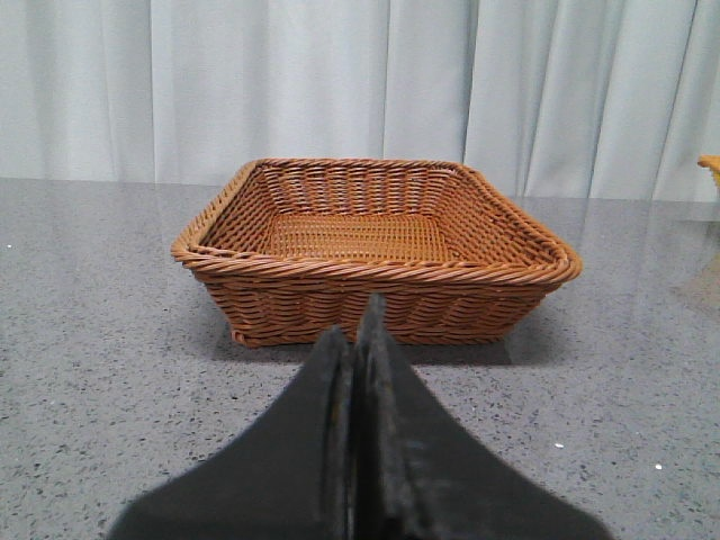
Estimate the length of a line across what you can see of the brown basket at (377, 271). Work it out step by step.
Physical size ≈ 24.0 cm
Edges: (172, 254), (570, 248)
Size in the image = √((570 − 172)² + (254 − 248)²) = 398 px
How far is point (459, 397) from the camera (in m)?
0.302
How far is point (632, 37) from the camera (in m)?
0.741
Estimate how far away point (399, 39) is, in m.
0.725
